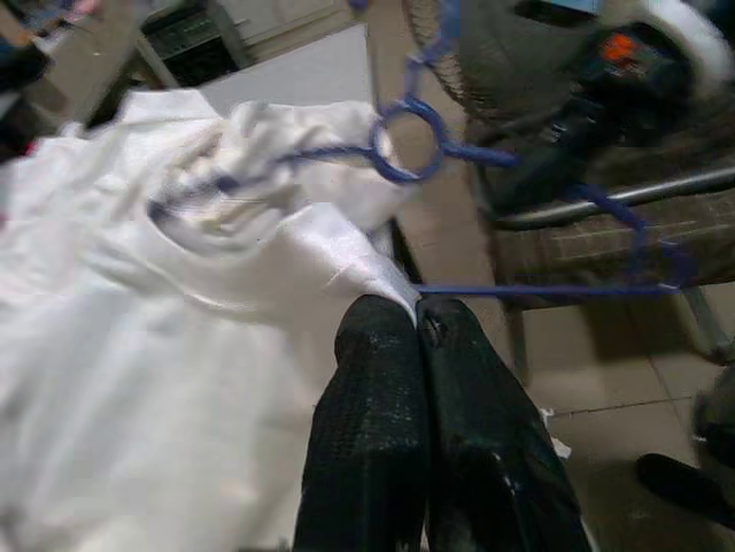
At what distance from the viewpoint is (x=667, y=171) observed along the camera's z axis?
2.170ft

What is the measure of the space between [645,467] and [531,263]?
46.7 centimetres

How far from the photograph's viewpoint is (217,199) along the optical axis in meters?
0.297

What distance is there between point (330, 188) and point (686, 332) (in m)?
0.913

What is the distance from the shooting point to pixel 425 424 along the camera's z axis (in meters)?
0.062

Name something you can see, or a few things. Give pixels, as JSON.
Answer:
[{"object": "white garment", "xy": [173, 334]}]

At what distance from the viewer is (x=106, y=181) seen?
359 mm

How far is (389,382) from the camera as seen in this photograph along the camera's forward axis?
0.065 metres

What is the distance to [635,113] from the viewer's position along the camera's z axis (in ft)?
0.746

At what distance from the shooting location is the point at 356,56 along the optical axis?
0.517 metres

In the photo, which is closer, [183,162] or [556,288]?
[183,162]

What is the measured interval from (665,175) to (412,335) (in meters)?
0.738

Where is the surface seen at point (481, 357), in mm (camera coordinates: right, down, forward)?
(17, 11, 70)

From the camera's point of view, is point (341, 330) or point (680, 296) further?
point (680, 296)

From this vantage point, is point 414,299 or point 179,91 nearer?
point 414,299

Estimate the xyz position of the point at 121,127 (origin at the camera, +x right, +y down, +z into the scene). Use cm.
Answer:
(-20.1, -12.7, 36.6)

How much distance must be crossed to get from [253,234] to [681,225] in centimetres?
58.5

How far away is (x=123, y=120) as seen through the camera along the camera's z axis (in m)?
0.375
